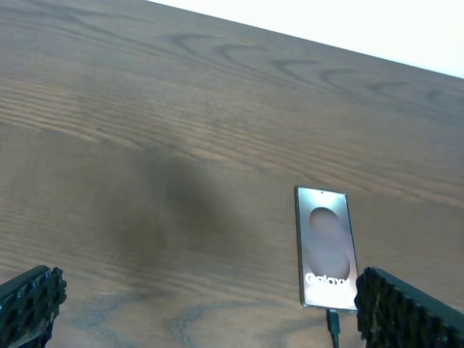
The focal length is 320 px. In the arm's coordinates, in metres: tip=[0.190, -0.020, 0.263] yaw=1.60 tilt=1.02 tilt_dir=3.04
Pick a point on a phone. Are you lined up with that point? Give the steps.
Phone: pixel (327, 255)
Where the gripper would land, going straight down: (153, 341)
Gap right in the image ≈ 0.211 m
Gap up in the image ≈ 0.102 m
Image right, in the arm's axes = (cos(yaw), sin(yaw)) = (cos(1.60), sin(1.60)) = (-0.029, 1.000)
Image up, in the arm's axes = (-sin(yaw), cos(yaw)) = (-1.000, -0.029)
Move = gap right × image right + gap up × image up = 0.211 × (-0.029, 1.000) + 0.102 × (-1.000, -0.029) = (-0.108, 0.208) m
Goal = tip + move = (0.190, -0.020) + (-0.108, 0.208) = (0.082, 0.188) m
Length of the move = √((-0.108)² + 0.208²) = 0.234 m
Lined up (within 0.02 m)? 0.234 ≥ 0.02, so no
